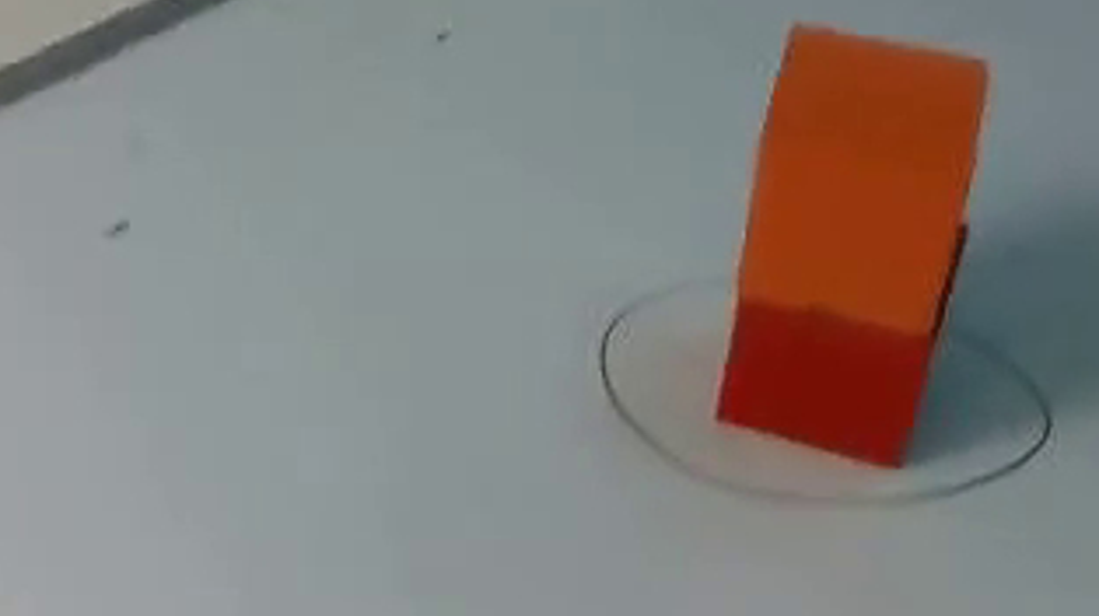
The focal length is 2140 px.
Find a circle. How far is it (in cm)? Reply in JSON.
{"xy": [985, 421], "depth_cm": 57.4}
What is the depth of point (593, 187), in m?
0.641
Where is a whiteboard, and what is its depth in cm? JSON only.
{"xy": [12, 614], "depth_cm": 51.3}
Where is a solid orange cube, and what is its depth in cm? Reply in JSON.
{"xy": [866, 152], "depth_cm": 49.6}
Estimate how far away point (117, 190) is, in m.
0.632
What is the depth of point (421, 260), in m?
0.614
